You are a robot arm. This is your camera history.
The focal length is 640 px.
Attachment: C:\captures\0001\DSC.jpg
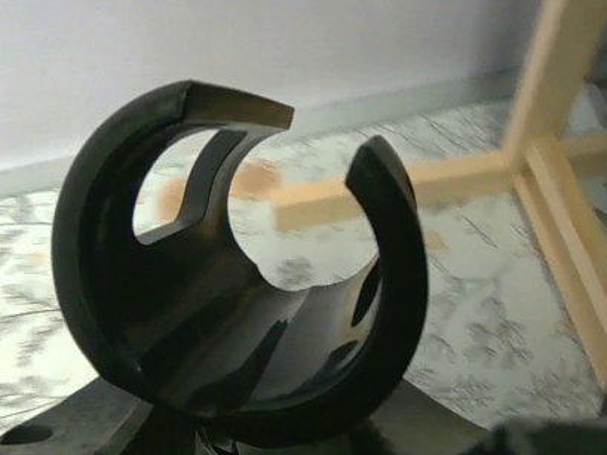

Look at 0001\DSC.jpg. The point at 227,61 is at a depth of thirty-seven centimetres.
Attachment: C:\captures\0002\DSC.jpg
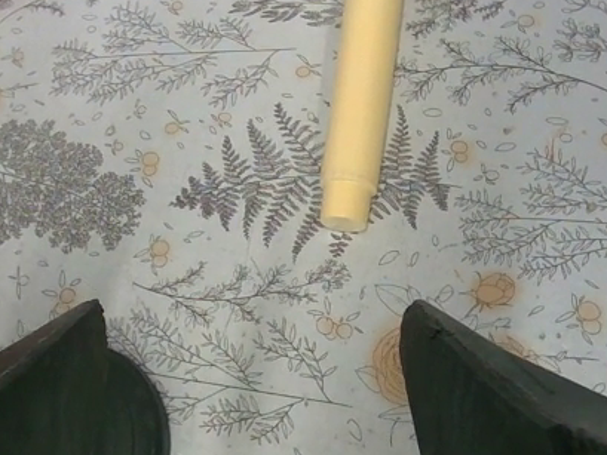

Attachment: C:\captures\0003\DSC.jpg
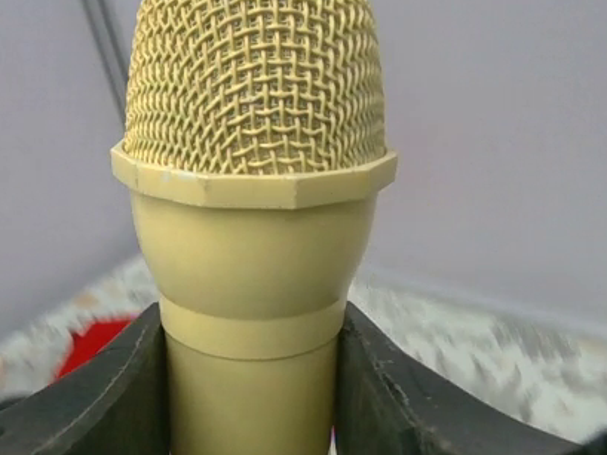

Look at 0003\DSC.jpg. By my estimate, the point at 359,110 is ten centimetres from the camera.
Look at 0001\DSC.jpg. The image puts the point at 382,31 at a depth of thirty-eight centimetres.
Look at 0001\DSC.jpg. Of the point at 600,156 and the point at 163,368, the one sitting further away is the point at 600,156.
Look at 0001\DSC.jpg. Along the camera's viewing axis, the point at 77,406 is eight centimetres out.
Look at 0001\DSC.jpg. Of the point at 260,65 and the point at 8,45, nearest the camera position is the point at 8,45.
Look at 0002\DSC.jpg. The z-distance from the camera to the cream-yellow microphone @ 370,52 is thirty-six centimetres.
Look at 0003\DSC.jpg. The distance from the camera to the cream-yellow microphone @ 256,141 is nine centimetres.
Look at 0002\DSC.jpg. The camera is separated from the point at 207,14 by forty-three centimetres.
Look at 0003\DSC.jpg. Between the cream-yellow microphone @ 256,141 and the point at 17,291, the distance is eighty-two centimetres.
